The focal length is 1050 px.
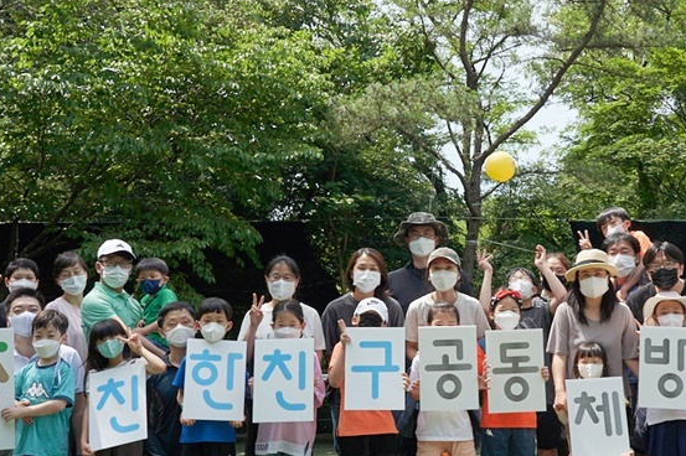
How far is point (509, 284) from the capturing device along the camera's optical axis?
702cm

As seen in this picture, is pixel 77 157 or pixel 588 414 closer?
pixel 588 414

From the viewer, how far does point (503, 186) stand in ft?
69.3

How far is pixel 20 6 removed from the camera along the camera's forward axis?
62.9 feet

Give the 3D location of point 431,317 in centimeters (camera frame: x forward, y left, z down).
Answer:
(603, -51, 52)

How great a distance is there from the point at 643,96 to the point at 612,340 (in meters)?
19.7

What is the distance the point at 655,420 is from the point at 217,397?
7.84ft

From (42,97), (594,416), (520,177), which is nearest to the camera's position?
(594,416)

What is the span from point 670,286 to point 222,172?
9362 mm

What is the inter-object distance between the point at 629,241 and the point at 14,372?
3663mm

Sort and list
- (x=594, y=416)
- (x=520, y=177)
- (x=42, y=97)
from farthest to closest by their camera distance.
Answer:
(x=520, y=177)
(x=42, y=97)
(x=594, y=416)

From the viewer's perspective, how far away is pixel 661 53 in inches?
917

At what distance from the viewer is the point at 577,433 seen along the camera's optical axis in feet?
18.6

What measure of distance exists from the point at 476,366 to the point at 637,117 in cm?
2036

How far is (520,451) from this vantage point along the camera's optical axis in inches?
232

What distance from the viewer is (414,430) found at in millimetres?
6086

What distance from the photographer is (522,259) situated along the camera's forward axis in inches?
768

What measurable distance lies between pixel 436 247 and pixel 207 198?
27.5 ft

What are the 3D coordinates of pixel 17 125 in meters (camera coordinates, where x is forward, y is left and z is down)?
(13.92, 4.17, -1.32)

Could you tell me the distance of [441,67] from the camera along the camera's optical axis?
78.6 feet

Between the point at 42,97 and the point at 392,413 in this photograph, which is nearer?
the point at 392,413

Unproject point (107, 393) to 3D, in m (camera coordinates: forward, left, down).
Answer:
(5.71, 1.25, 0.88)

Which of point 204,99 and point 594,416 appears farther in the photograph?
point 204,99
